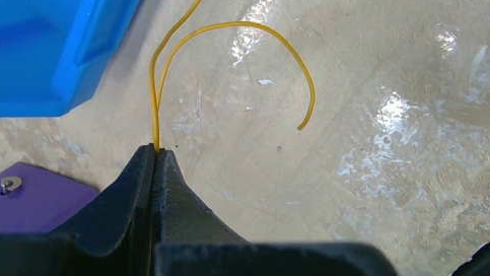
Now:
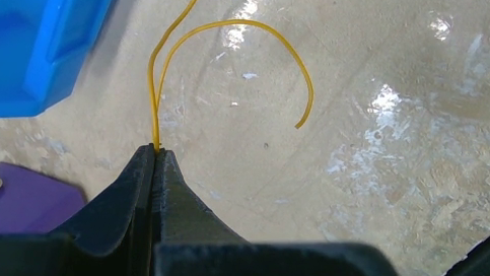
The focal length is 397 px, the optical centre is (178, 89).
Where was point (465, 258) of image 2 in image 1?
[470, 260]
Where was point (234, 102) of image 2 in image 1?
[249, 107]
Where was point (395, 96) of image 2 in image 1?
[403, 103]
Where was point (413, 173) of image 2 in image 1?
[420, 176]
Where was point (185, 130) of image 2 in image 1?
[201, 133]
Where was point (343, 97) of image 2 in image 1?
[354, 104]
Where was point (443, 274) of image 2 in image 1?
[449, 275]
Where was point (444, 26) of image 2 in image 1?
[451, 38]
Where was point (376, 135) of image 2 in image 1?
[385, 140]
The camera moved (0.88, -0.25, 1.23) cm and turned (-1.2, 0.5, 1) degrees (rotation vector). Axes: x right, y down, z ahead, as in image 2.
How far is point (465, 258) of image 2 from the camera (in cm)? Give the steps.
In image 1: (470, 260)
Lens distortion: small
With the camera's turn undone = (470, 260) rotated by (1.2, -0.5, -1) degrees = (465, 244)
Parallax in y = 244 - 258 = -14 px
Pixels from centre = 244 - 89 = 155 px
Depth = (focal length * move down - pixels from centre * move ahead) / parallax = (397 * (-0.25) - 155 * 1.23) / (-14) = (-99.25 - 190.65) / (-14) = -289.9 / (-14) = 20.7 cm
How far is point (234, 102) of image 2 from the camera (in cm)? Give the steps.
In image 1: (249, 107)
Lens distortion: small
With the camera's turn undone = (249, 107) rotated by (1.2, -0.5, -1) degrees = (246, 97)
Parallax in x = 246 - 234 = 12 px
Pixels from centre = 246 - 178 = 68 px
Depth = (focal length * move right - pixels from centre * move ahead) / parallax = (397 * 0.88 - 68 * 1.23) / 12 = (349.36 - 83.64) / 12 = 265.72 / 12 = 22.1 cm
